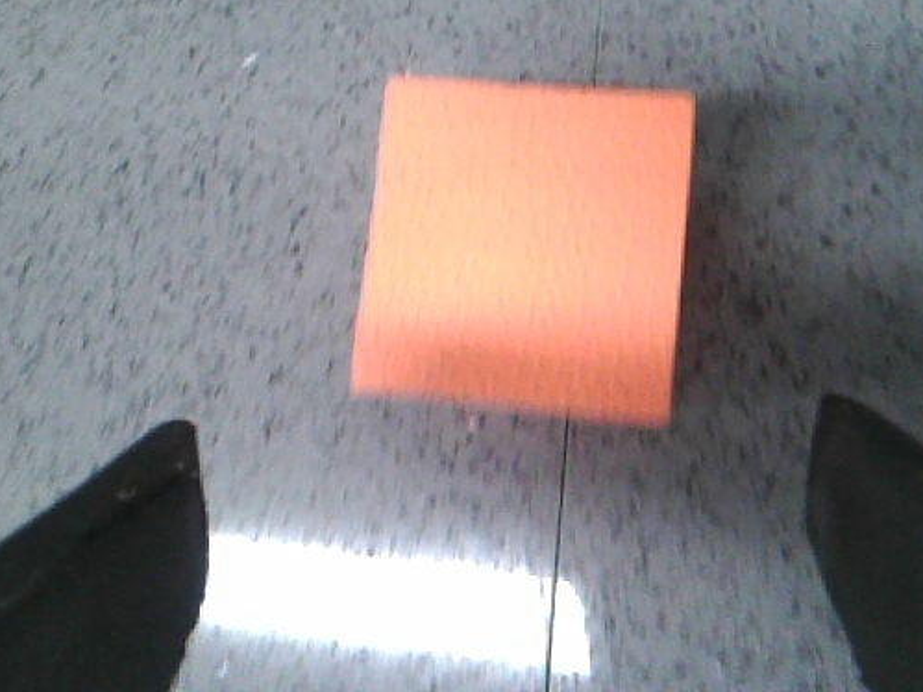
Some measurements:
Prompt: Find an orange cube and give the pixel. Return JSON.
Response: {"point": [528, 247]}

